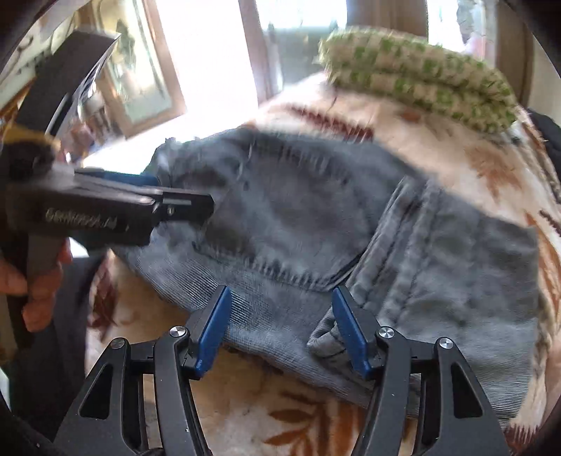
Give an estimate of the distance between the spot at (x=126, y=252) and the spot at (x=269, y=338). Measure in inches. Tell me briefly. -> Just about 5.3 inches.
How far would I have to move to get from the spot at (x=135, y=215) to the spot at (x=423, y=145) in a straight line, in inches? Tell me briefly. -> It comes to 13.6 inches.
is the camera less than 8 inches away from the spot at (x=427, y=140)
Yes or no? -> No.
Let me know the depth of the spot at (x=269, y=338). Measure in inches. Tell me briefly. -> Roughly 4.4 inches from the viewpoint.
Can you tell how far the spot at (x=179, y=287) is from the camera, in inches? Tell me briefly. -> Maybe 5.0 inches.
